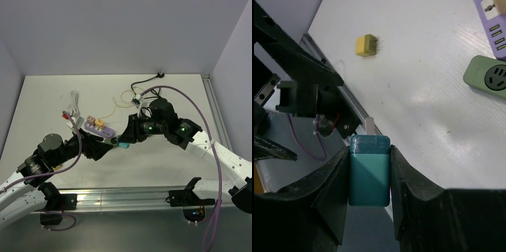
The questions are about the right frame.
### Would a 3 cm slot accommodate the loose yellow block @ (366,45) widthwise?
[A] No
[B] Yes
[A]

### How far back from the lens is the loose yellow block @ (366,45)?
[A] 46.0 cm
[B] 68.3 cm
[A]

